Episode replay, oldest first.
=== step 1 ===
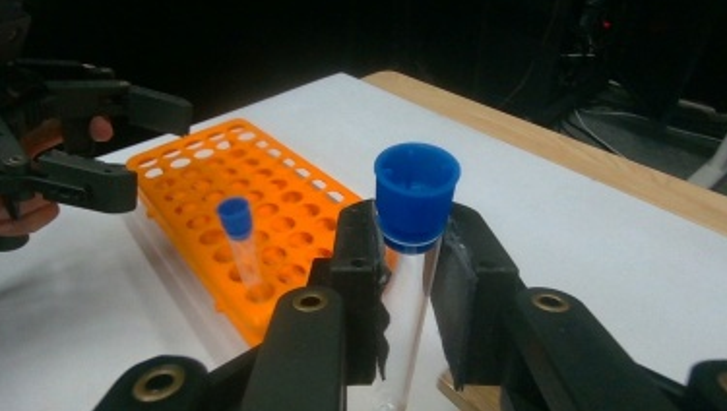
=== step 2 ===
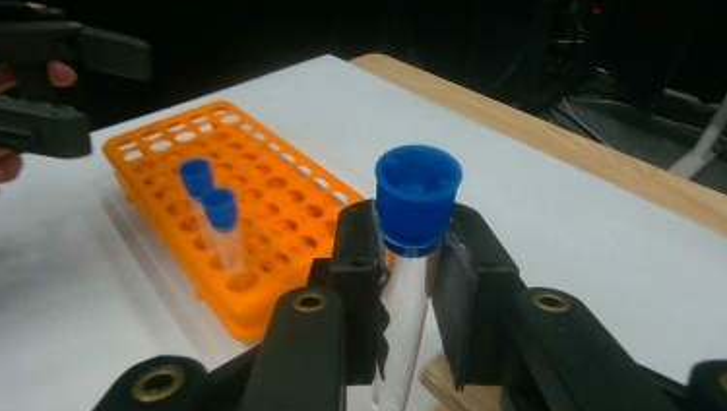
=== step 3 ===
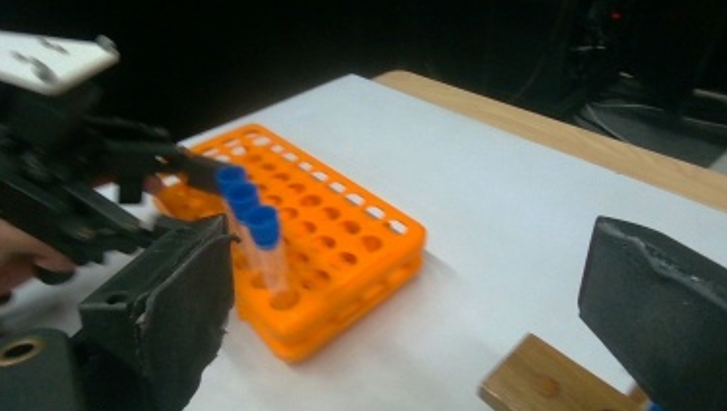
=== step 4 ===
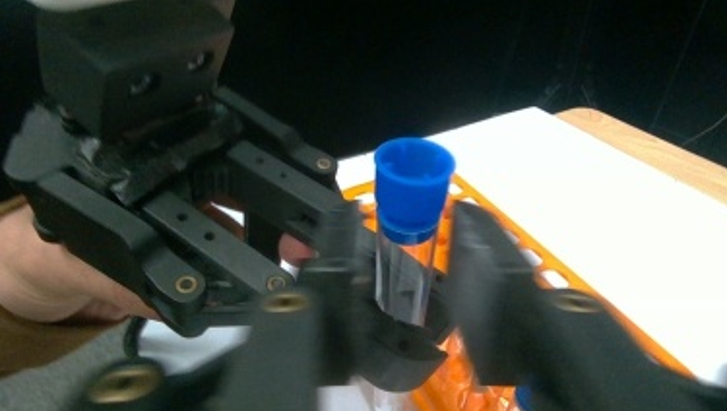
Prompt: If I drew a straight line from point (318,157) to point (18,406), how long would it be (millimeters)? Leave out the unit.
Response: 1298

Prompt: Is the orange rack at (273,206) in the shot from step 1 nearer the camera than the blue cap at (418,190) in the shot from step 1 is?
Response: no

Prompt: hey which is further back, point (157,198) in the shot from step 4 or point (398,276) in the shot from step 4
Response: point (157,198) in the shot from step 4

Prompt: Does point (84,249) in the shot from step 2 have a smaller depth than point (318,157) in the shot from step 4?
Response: no

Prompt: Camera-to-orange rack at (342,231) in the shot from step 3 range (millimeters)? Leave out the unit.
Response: 293

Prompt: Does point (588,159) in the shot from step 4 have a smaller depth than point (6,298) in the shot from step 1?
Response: no

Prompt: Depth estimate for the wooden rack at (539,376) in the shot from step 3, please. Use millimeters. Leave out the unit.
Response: 159

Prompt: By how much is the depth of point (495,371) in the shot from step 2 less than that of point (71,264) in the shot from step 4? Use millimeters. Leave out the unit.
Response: 57

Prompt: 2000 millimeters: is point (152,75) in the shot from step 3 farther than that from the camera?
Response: no

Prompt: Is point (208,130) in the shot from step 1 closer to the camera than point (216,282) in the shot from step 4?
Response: no

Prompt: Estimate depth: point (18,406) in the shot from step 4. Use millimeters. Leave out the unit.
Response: 1013

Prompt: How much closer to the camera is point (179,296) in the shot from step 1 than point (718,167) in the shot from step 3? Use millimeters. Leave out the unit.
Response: 1051

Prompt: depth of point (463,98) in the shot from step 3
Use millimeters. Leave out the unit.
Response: 596

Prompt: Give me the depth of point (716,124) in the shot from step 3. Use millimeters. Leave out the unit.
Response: 1617

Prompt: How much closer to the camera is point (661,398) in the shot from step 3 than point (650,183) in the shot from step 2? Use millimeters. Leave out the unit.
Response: 355

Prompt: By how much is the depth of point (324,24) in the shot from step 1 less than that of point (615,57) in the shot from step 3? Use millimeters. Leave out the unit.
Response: 427

